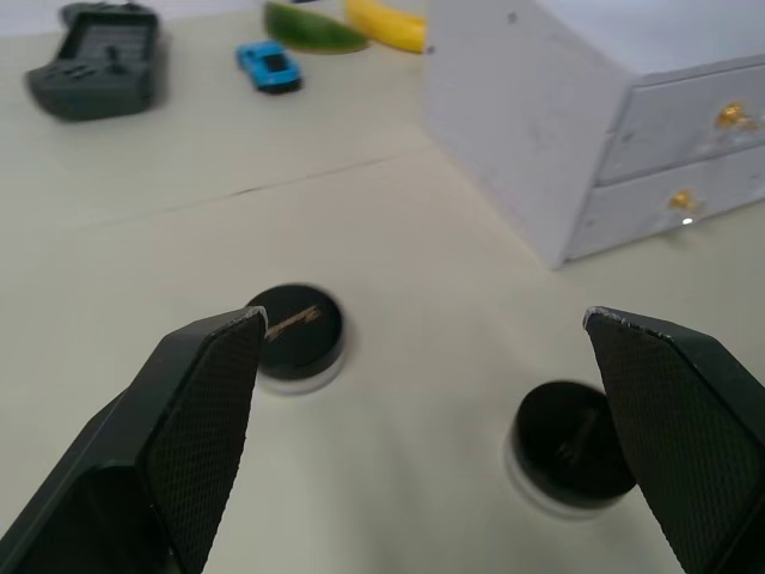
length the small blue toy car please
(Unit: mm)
63
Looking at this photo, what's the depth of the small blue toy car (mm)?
440
